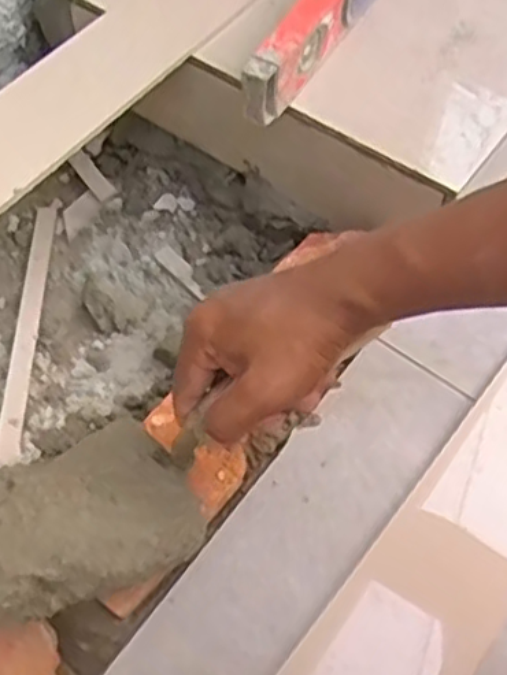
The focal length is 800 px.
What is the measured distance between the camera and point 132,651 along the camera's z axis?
51.0 centimetres

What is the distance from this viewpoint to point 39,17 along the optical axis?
76.0 centimetres

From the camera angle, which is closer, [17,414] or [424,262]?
[424,262]

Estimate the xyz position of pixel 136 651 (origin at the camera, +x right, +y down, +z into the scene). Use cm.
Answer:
(-7.2, 19.1, 51.0)

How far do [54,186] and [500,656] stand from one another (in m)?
0.56

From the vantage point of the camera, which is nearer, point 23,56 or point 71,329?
point 71,329

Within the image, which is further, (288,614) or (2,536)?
(288,614)

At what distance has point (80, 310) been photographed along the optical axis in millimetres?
716

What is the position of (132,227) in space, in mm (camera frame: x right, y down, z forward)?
(-115, -104, 752)

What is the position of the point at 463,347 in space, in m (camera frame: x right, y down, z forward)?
(0.160, 0.006, 0.626)

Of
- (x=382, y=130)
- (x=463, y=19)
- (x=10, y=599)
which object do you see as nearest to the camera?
(x=10, y=599)

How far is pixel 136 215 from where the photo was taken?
2.513ft

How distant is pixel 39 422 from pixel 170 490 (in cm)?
21.5

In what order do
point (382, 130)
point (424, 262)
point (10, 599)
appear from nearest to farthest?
point (424, 262) → point (10, 599) → point (382, 130)

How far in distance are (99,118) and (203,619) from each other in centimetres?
37.3

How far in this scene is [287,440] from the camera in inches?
23.21

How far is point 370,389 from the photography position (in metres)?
0.61

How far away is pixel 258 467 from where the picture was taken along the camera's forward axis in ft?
1.93

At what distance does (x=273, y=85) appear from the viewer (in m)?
0.58

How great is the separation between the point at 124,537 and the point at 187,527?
0.04 metres

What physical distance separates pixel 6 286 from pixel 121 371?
0.14m

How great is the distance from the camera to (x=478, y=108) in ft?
2.03

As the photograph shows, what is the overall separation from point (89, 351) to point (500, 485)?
15.15 inches
